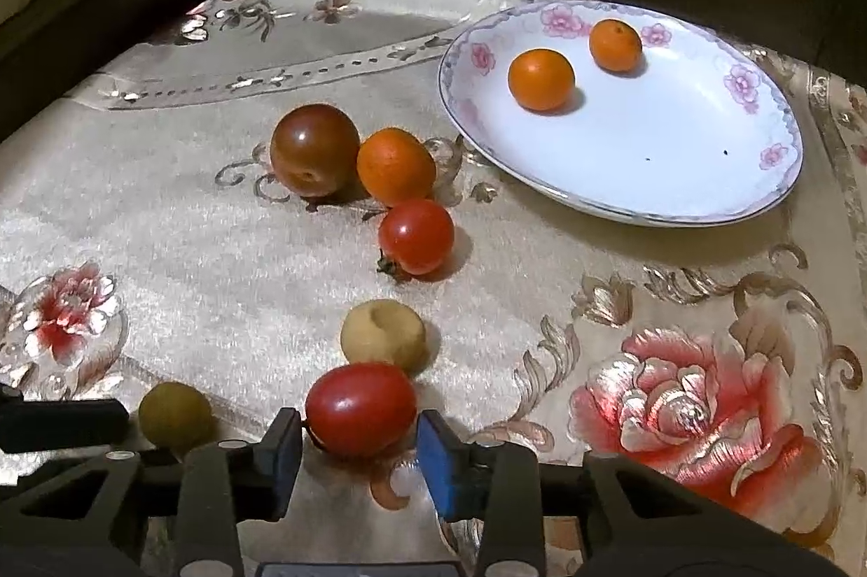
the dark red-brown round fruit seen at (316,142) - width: 3.9 cm
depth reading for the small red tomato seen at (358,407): 13.5 cm
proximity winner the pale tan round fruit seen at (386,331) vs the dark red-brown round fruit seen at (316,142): The pale tan round fruit
